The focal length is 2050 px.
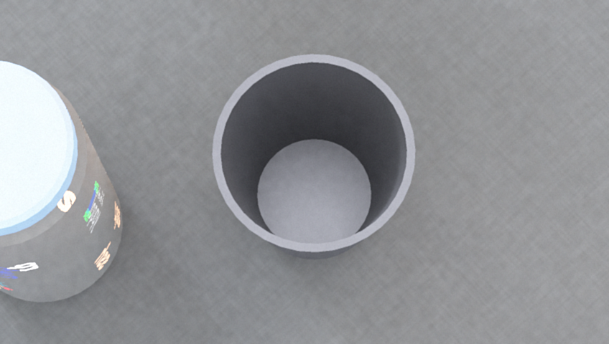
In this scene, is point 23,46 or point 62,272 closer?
point 62,272

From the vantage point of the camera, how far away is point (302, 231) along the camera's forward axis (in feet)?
2.656

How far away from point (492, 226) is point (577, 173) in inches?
1.59

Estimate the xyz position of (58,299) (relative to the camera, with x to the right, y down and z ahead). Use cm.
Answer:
(-9.6, 5.0, 80.0)

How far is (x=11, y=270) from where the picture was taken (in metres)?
0.726

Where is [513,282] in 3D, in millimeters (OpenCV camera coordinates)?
(83, 44, 809)

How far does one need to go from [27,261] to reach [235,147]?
95mm

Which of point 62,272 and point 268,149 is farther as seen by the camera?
point 268,149

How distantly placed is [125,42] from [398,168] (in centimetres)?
14.4

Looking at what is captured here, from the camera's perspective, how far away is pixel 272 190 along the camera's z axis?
0.813 metres

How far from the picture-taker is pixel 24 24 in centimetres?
83.2

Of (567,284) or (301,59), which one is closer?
(301,59)

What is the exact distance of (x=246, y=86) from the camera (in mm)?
741

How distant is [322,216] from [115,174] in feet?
0.277

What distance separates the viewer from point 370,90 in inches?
29.48

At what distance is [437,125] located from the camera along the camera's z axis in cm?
82.2

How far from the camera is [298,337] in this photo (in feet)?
2.641

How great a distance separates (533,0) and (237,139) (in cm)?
15.0

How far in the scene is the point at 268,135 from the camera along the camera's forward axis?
79.4cm

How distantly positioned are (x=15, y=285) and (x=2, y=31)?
122 mm

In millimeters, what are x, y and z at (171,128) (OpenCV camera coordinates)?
(-54, -17, 823)
